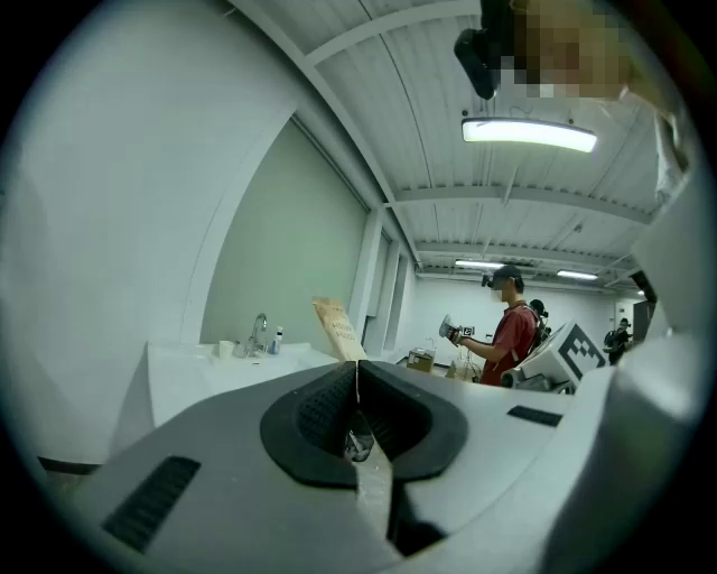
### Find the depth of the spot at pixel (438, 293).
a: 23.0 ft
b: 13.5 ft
b

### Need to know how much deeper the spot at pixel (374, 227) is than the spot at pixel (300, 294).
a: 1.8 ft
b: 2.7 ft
b

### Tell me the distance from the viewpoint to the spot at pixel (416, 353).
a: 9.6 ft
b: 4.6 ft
a

